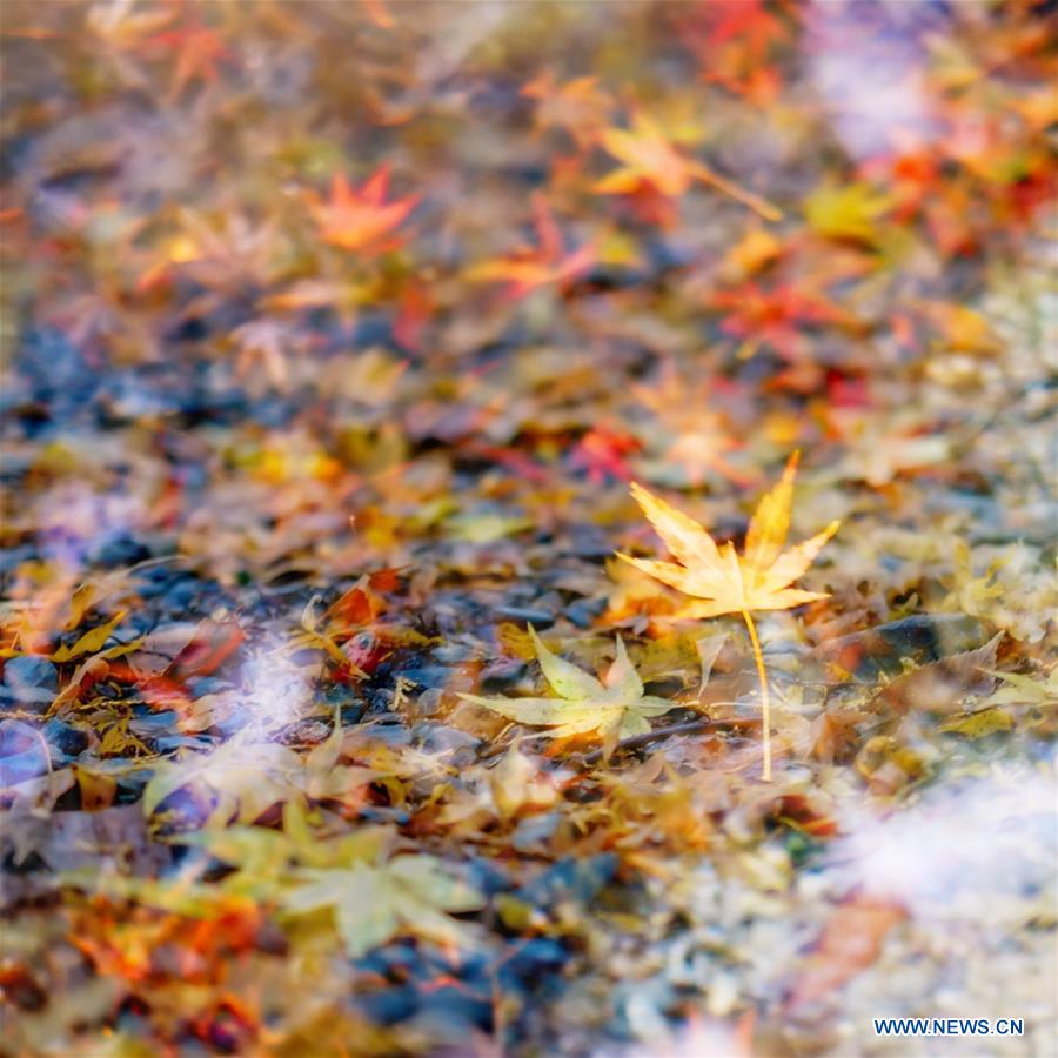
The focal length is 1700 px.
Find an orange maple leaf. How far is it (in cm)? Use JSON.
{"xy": [664, 167], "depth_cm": 72.6}
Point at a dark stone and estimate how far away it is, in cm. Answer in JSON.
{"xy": [902, 644], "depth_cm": 46.3}
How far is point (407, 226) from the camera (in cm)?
70.7
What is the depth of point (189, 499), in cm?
60.2
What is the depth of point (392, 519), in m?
0.59
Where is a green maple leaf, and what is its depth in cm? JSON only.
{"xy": [582, 698], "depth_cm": 44.5}
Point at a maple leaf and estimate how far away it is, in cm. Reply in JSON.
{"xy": [736, 569], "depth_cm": 43.0}
